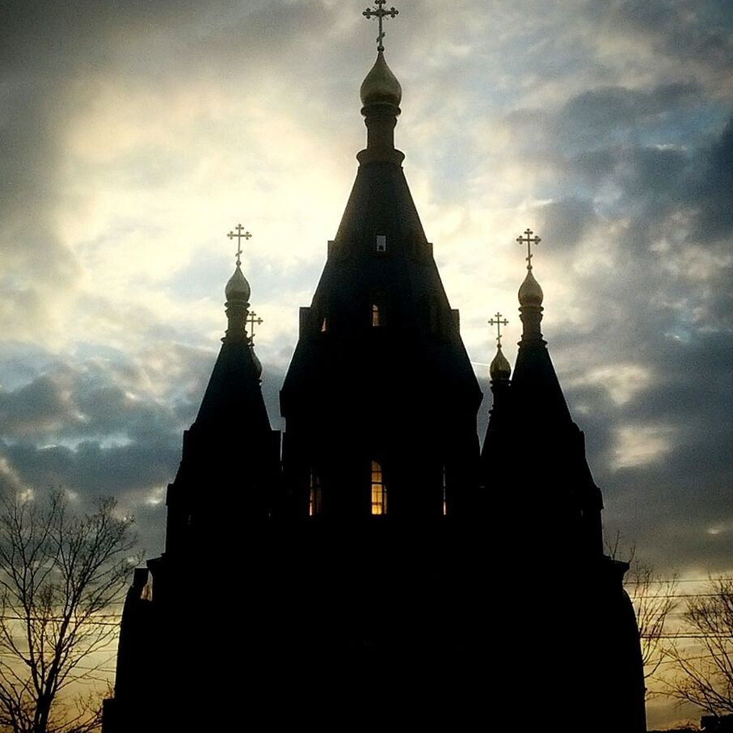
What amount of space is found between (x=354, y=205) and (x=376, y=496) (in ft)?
24.4

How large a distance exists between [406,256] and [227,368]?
230 inches

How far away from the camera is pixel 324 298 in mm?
26073

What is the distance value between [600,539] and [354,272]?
9029 mm

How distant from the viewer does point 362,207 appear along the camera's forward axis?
26.8 metres

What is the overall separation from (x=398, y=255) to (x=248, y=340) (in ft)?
19.6

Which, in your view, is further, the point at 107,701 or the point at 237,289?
the point at 237,289

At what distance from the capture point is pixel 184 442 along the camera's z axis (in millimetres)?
27765

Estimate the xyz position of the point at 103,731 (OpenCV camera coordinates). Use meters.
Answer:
(-6.12, 8.49, 25.35)

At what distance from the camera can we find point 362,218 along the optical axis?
2653 cm

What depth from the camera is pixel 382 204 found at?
26.7m

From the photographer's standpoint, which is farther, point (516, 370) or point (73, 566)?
point (516, 370)

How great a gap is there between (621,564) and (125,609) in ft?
39.7

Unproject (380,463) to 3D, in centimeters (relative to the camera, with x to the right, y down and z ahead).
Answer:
(31, 218, 2456)

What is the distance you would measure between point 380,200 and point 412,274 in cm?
219

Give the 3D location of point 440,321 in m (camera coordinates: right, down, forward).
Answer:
(1.74, -1.07, 25.84)

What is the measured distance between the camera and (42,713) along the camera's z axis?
23775 millimetres

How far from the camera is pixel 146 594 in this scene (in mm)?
27667

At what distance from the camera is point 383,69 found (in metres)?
27.7

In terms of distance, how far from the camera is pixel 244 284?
30971 millimetres
